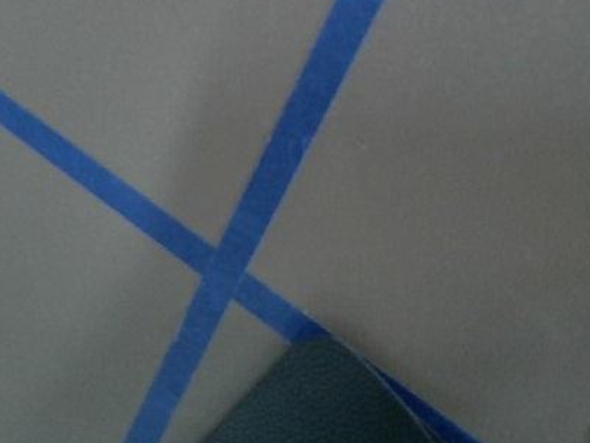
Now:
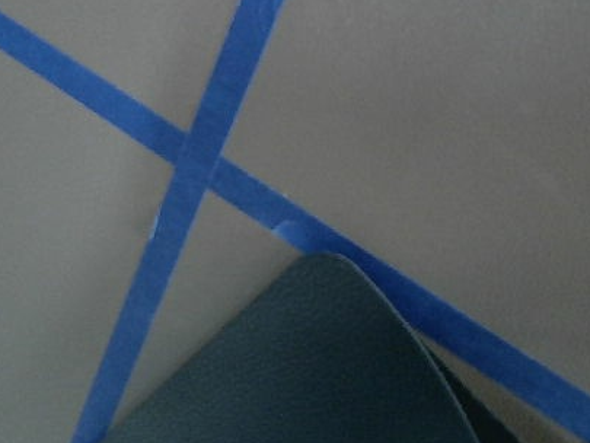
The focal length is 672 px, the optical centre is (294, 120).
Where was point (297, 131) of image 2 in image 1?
[319, 256]
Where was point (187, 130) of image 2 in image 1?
[215, 245]
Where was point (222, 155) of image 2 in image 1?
[247, 270]
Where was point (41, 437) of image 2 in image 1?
out of view
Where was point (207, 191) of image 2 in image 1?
[231, 302]
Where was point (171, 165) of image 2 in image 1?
[198, 275]
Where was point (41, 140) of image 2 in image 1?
[74, 240]
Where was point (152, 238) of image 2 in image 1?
[176, 338]
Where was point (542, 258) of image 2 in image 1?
[543, 391]
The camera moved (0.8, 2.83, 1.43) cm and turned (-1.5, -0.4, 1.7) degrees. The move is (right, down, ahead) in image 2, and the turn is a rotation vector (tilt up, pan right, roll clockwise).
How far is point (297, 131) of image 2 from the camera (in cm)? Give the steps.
Match in image 1: (319, 256)
Lens distortion: small
Without the rotation = (319, 256) rotated by (1.5, 0.4, -1.7) degrees = (327, 237)
Disparity in y = 237 − 131 = 106 px
Pixels from centre = 237 − 120 = 117 px
Depth = (focal length × move down − pixels from centre × move ahead) / disparity = (672 × 2.83 − 117 × 1.43) / 106 = (1901.76 − 167.31) / 106 = 1734.45 / 106 = 16.4 cm
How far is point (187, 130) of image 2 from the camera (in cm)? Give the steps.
Match in image 1: (215, 245)
Lens distortion: small
Without the rotation = (215, 245) rotated by (1.5, 0.4, -1.7) degrees = (224, 229)
Disparity in y = 229 − 130 = 99 px
Pixels from centre = 229 − 120 = 109 px
Depth = (focal length × move down − pixels from centre × move ahead) / disparity = (672 × 2.83 − 109 × 1.43) / 99 = (1901.76 − 155.87) / 99 = 1745.89 / 99 = 17.6 cm
